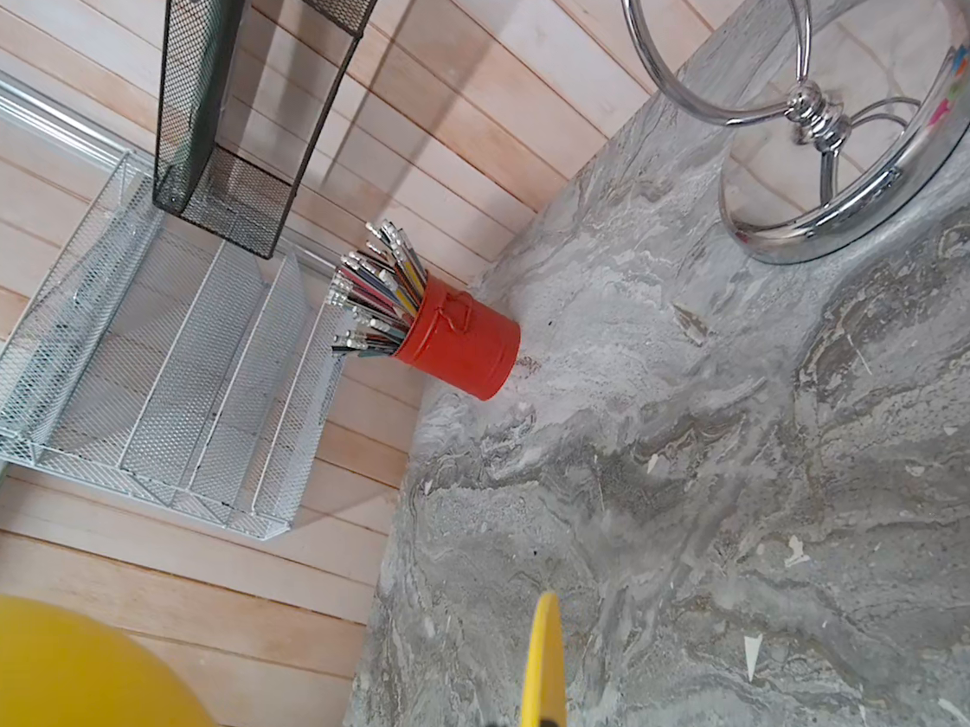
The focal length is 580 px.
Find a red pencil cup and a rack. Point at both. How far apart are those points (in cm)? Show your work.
Red pencil cup: pixel (461, 344), depth ≈ 59.1 cm
Rack: pixel (161, 381), depth ≈ 63.4 cm
Difference in the image plane ≈ 33.2 cm
Depth difference = 63.4 - 59.1 = 4.3 cm
Total distance = √(difference in the image plane² + depth difference²) = √(33.2² + 4.3²) = 33.5 cm
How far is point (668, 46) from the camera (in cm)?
54.8
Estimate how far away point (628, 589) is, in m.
0.356
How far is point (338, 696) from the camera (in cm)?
75.6
